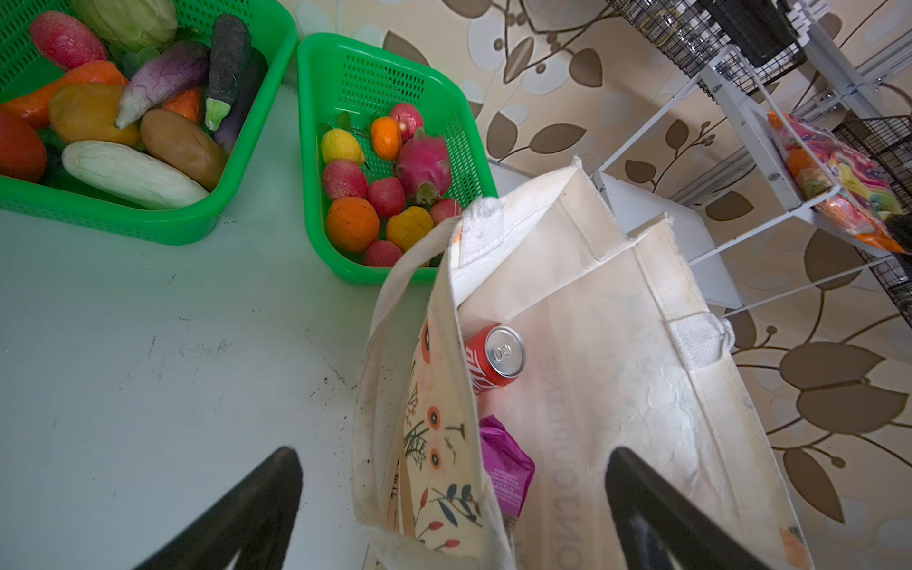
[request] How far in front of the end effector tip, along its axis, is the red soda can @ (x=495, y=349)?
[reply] 8.4 inches
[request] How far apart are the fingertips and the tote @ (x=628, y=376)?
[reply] 9.5 inches
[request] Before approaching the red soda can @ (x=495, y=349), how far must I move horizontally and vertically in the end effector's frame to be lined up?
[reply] right 1.8 inches; down 4.8 inches
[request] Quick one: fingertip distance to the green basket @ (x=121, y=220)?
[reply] 13.2 inches
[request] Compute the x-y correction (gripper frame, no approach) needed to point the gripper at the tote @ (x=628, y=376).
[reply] right 6.1 inches; down 4.1 inches
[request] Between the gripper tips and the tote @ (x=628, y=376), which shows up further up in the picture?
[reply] the tote @ (x=628, y=376)
